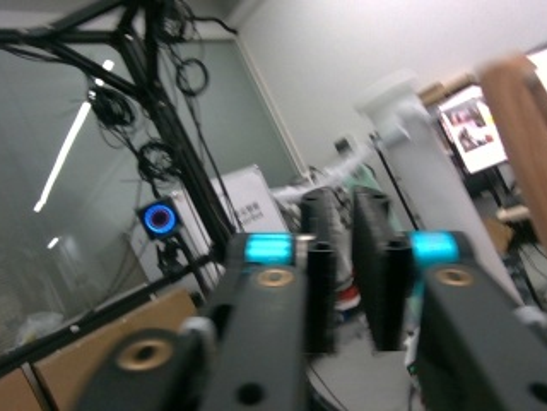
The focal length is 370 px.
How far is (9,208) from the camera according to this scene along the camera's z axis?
241.8cm

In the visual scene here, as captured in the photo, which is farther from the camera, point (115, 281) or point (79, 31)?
point (115, 281)

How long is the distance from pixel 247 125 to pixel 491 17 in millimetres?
2127

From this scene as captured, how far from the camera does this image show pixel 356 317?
2.78m

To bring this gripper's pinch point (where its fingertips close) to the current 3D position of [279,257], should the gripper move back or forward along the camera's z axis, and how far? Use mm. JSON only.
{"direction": "back", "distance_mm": 28}

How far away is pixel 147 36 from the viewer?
144.8cm

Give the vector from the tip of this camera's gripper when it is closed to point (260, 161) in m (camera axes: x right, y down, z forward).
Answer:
(-0.131, -0.413, 3.387)

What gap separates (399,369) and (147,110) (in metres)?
1.76

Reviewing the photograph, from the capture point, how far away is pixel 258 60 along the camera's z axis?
3.74 m

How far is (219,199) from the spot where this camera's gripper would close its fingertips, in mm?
1485

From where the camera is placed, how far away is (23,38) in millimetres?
1354

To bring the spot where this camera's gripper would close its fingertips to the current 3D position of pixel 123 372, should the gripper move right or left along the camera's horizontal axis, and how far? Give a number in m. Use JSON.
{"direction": "left", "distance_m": 0.038}

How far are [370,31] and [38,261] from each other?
2860 millimetres

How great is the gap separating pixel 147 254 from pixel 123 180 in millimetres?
603

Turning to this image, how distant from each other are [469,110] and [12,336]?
2.68 m

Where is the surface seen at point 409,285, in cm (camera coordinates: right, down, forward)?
(3.0, 1.7, 7.9)

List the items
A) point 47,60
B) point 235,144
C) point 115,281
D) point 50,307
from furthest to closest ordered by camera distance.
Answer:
point 235,144 → point 115,281 → point 50,307 → point 47,60

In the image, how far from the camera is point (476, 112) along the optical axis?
149.5 cm

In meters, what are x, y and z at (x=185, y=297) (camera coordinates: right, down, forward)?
(-0.498, 0.523, 2.171)

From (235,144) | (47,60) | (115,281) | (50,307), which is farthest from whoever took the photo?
(235,144)

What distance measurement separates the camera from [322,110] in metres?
3.41

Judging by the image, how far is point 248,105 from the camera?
143.36 inches

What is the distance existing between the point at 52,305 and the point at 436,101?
292.1cm

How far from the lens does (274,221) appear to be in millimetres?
2616

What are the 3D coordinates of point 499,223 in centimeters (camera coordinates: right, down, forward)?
(153.3, 12.2, 239.7)

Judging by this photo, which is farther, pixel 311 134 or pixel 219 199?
pixel 311 134

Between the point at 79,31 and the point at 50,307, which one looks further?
the point at 50,307
